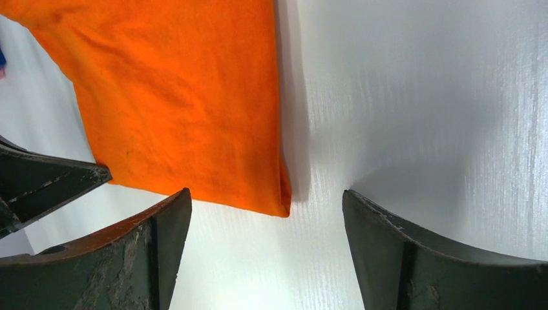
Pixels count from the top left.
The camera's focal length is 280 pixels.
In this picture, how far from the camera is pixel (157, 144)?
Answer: 21.1 centimetres
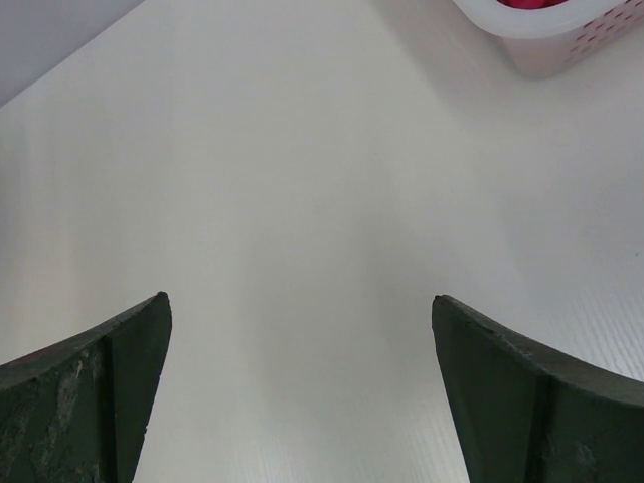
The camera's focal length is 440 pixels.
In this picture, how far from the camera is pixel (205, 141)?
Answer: 40.5 centimetres
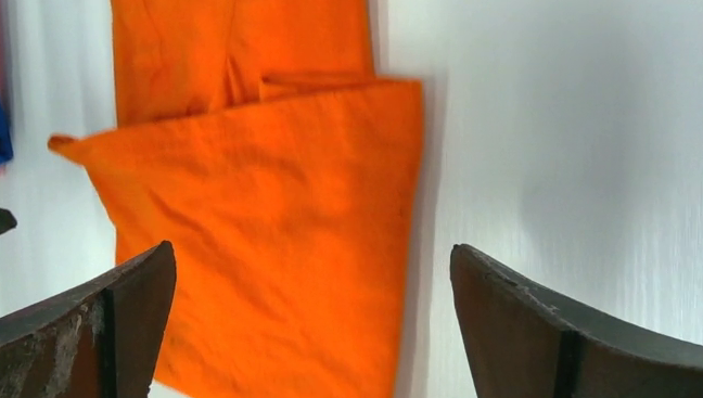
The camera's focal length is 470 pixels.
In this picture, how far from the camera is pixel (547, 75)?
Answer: 17.6 centimetres
